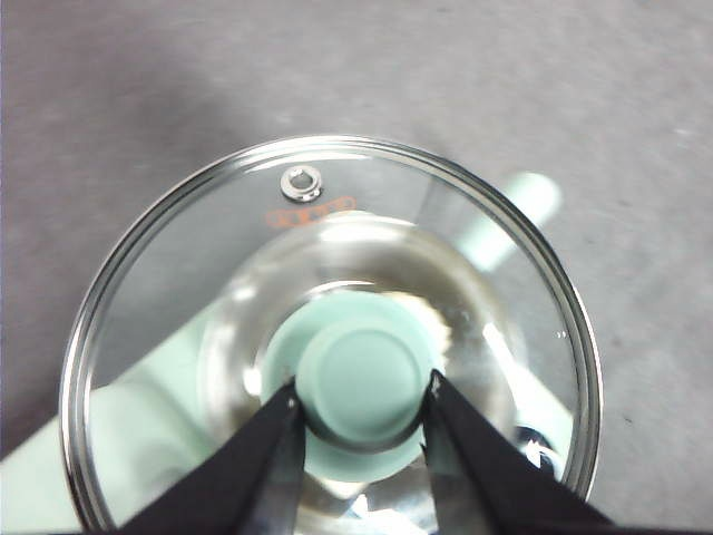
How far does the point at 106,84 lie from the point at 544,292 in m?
0.389

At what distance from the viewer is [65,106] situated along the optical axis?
39.6 cm

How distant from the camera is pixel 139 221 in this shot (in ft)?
0.499

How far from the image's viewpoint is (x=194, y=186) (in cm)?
15.6

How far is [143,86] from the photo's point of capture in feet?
1.345

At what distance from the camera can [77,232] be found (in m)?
0.374

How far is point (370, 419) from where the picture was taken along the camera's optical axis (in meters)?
0.109

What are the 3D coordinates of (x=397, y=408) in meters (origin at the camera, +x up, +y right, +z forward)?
(-0.031, 0.007, 0.110)

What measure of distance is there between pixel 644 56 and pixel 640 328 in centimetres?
27.4

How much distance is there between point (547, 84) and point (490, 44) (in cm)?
6.5

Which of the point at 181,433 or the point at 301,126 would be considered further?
the point at 301,126

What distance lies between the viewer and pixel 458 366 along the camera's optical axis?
0.190m

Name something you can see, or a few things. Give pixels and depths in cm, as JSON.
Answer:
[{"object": "lid knob", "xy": [364, 381], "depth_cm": 11.1}]

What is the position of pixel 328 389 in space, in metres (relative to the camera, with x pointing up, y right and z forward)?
(-0.026, -0.008, 0.109)

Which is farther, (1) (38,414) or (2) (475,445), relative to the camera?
(1) (38,414)

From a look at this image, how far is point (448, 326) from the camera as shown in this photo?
19.0 centimetres

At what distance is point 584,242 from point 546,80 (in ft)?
0.519

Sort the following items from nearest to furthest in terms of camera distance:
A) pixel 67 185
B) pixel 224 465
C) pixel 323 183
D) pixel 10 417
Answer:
pixel 224 465
pixel 323 183
pixel 10 417
pixel 67 185
